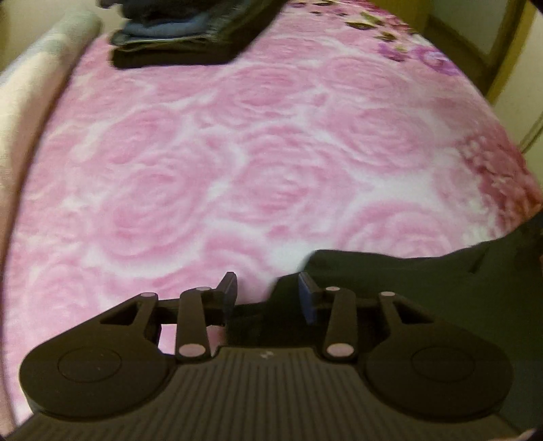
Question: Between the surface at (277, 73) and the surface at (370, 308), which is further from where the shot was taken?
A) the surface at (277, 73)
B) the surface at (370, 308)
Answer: A)

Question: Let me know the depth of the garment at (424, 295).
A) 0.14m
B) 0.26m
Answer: A)

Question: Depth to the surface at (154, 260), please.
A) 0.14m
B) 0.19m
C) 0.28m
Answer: B)

